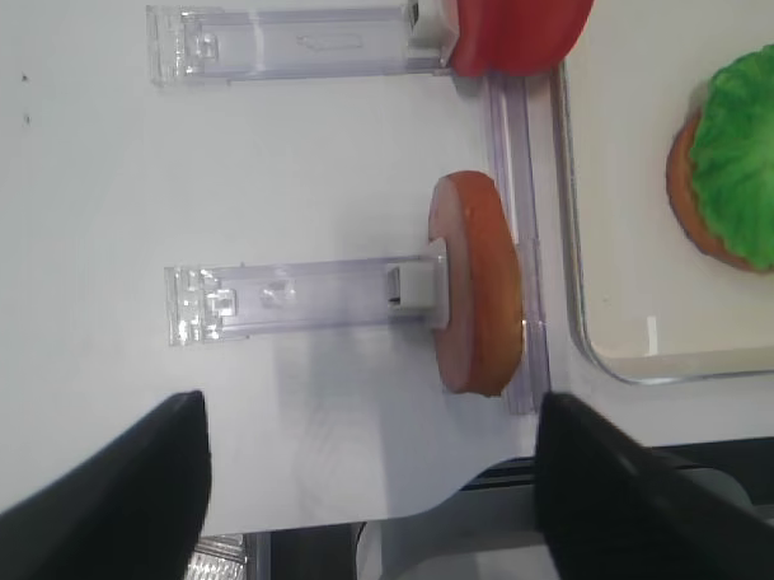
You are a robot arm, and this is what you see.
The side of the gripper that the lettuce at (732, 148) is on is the right.
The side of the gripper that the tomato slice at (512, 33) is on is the right.
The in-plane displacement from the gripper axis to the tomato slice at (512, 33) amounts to 0.062 m right and 0.067 m up.
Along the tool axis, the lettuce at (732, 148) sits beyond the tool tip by 0.209 m.
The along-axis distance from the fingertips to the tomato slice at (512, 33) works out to 0.183 m.
